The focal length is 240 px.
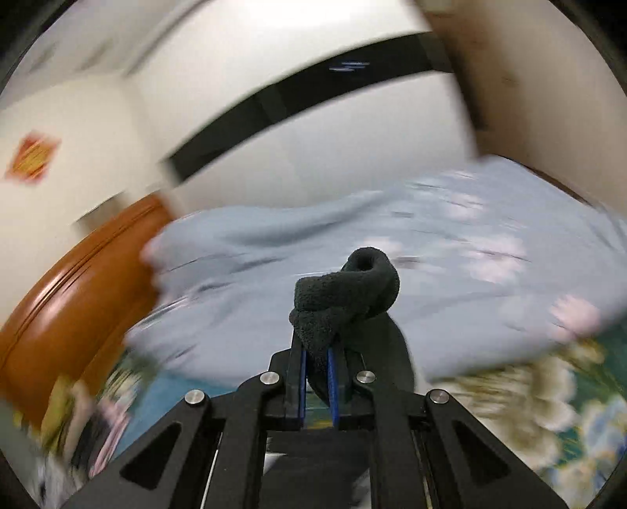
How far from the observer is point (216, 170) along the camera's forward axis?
154.1 centimetres

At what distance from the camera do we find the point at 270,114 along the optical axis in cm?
127.0

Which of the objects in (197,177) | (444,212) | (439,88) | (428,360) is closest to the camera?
(428,360)

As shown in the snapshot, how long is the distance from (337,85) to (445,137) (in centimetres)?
69.8

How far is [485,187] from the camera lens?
0.685 m

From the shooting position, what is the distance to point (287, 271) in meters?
0.818

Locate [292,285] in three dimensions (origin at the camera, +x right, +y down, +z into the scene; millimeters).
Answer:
(-61, 56, 734)

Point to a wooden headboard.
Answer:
(70, 289)

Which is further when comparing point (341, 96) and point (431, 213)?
point (341, 96)

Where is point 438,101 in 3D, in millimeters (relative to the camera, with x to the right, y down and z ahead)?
(725, -961, 1010)

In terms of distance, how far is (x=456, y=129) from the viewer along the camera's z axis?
3.534 ft

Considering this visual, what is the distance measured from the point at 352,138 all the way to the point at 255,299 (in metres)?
1.093

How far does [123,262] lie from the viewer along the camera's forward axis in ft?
3.619

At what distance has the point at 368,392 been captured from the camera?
0.223 ft

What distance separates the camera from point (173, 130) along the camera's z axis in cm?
139.0

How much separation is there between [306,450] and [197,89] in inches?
76.07

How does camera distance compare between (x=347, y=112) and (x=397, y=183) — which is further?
(x=347, y=112)

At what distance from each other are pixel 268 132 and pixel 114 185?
1.158 meters
